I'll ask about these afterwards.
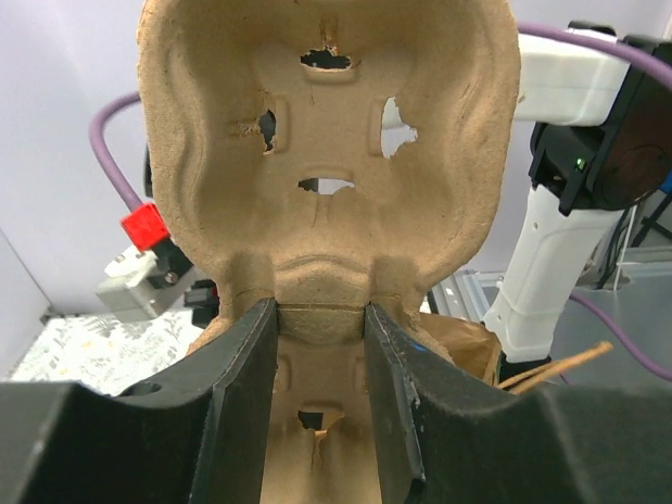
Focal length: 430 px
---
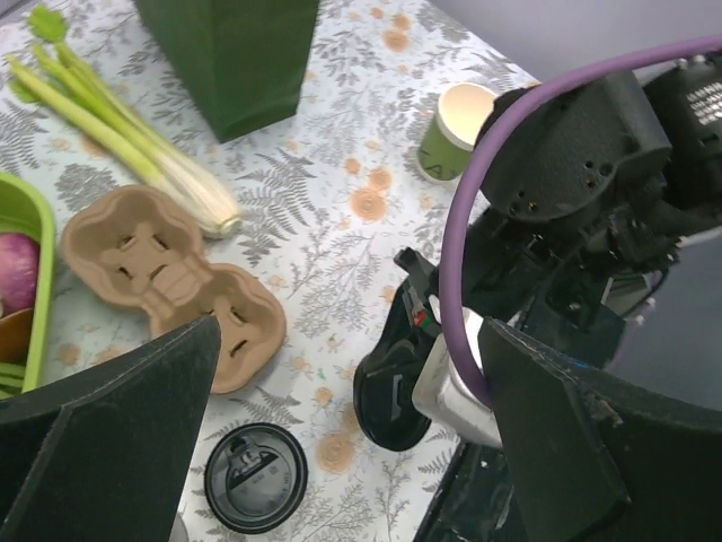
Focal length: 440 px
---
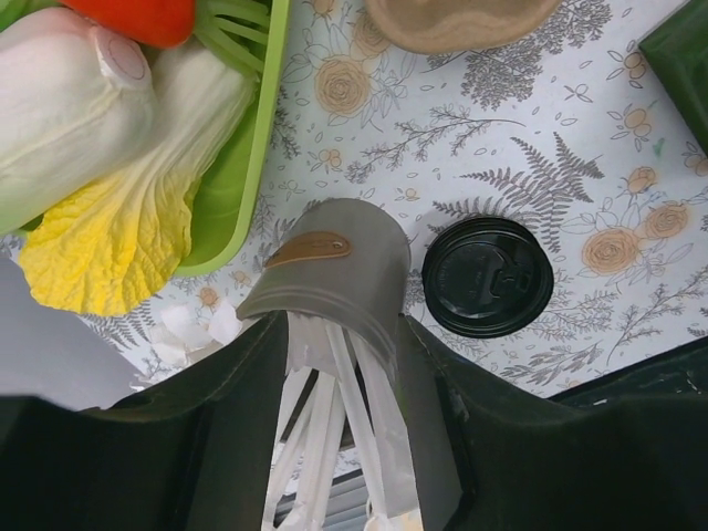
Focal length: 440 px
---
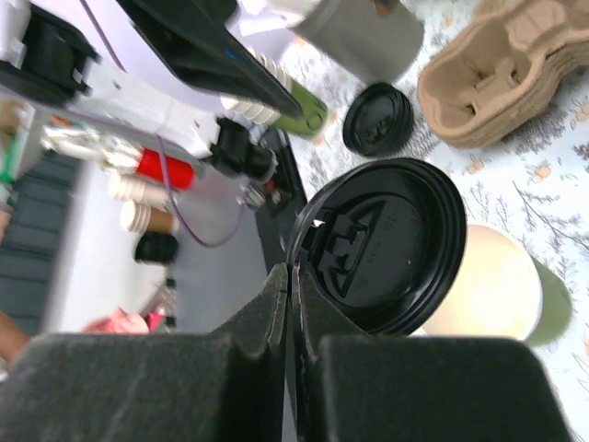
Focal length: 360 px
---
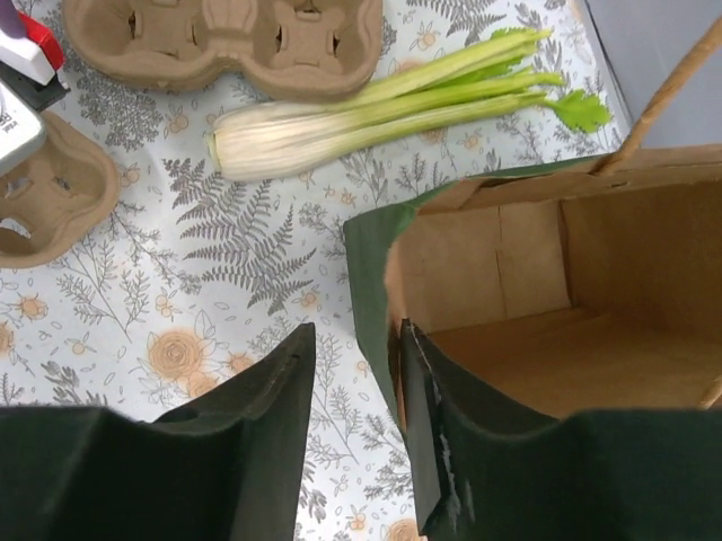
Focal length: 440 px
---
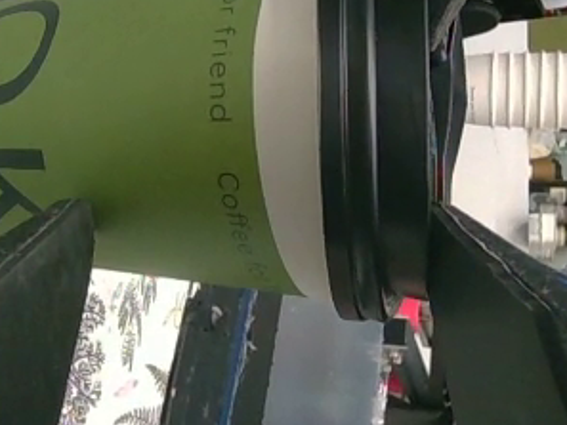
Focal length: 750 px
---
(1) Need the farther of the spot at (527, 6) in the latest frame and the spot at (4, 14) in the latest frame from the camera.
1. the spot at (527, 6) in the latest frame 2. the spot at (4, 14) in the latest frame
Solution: 1
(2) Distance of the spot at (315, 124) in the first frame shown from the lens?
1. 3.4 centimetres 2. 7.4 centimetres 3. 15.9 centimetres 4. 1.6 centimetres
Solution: 3
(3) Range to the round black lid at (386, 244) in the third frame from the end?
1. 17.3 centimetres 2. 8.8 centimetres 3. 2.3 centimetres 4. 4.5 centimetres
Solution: 1
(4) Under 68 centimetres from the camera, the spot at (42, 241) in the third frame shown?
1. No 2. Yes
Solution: 2
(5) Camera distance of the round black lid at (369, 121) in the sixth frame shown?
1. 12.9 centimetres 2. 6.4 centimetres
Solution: 1
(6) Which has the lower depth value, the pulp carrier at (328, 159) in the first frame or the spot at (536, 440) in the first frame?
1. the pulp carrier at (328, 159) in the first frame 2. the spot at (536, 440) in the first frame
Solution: 2
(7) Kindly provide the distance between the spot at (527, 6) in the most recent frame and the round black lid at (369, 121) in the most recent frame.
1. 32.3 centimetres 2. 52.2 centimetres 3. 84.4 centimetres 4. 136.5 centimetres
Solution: 1
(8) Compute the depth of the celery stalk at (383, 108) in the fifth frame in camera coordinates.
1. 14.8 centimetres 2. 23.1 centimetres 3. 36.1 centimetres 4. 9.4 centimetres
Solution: 3
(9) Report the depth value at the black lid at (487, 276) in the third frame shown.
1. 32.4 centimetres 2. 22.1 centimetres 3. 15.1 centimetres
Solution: 1
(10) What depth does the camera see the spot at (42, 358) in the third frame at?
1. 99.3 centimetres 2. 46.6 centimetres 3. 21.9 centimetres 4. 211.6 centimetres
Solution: 2
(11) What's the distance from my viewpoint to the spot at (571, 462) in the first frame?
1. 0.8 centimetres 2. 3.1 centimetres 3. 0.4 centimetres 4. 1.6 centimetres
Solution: 2
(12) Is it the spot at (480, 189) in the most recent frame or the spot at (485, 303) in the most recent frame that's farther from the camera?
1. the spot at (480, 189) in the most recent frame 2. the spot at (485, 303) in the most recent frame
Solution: 1
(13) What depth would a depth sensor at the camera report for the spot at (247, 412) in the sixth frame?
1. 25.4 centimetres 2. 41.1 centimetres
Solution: 2
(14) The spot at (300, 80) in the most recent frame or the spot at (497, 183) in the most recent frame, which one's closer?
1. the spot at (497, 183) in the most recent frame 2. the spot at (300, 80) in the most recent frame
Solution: 2
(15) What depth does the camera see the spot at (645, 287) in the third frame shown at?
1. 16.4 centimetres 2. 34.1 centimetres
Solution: 2
